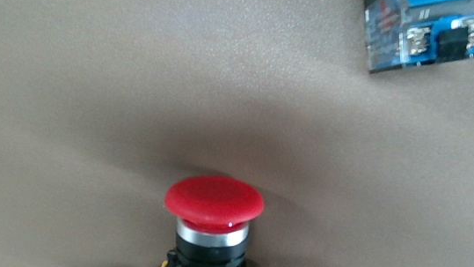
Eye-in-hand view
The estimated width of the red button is 1.5 inches.
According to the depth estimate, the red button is 5.0 inches from the camera.
